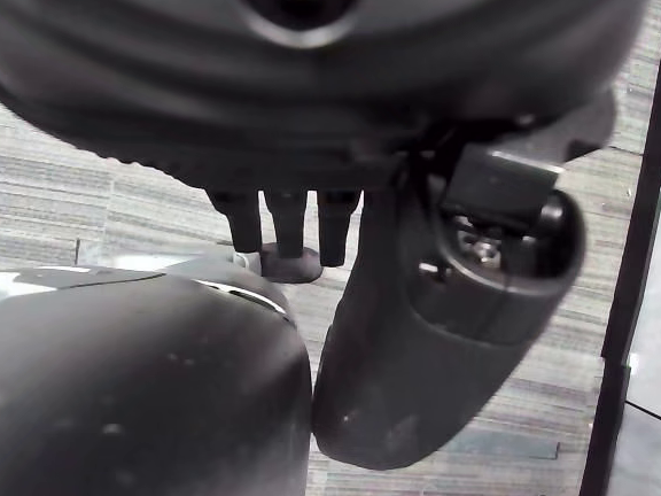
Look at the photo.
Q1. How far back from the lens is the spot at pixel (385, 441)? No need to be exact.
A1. 10 centimetres.

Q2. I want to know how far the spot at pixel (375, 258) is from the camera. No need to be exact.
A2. 8 centimetres.

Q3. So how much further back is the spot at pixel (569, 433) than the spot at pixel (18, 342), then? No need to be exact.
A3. 68 centimetres.

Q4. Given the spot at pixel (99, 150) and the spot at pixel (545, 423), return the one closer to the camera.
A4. The spot at pixel (99, 150).

